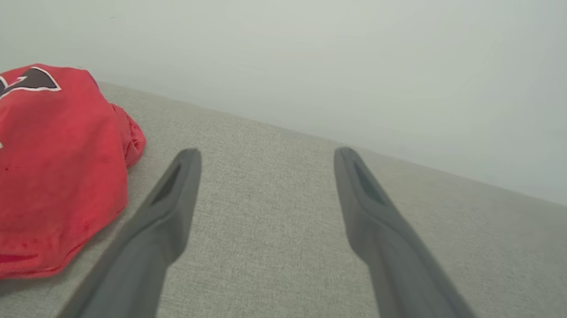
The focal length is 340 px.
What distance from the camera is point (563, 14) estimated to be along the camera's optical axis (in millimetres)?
515

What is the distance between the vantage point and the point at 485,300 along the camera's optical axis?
296 millimetres

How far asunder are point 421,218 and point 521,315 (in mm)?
118

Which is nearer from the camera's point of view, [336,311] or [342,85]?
[336,311]

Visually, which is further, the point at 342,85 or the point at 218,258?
the point at 342,85

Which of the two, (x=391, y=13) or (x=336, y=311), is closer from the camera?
(x=336, y=311)

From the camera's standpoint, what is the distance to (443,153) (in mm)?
668

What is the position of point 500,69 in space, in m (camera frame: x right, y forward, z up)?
(0.371, 0.569, 0.154)

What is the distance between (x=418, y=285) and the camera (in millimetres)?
65

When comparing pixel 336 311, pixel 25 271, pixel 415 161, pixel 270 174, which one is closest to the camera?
pixel 25 271

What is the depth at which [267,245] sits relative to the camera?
11.11 inches

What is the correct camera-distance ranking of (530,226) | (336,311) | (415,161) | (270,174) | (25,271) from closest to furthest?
(25,271) → (336,311) → (270,174) → (530,226) → (415,161)

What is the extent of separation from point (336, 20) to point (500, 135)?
0.384 m

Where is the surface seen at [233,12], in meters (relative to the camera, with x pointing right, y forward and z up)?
(-0.084, 0.544, 0.244)

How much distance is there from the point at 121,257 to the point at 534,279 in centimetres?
39.7

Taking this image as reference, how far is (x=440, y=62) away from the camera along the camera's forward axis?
56.9cm

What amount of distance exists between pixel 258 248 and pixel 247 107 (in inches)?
15.72

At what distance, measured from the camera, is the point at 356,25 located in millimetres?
544

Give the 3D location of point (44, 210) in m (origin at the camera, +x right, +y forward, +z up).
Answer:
(-0.144, 0.200, -0.031)

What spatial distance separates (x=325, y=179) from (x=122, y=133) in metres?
0.214

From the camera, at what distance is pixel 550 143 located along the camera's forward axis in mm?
641

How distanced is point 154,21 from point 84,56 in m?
0.159

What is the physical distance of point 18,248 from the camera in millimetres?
186
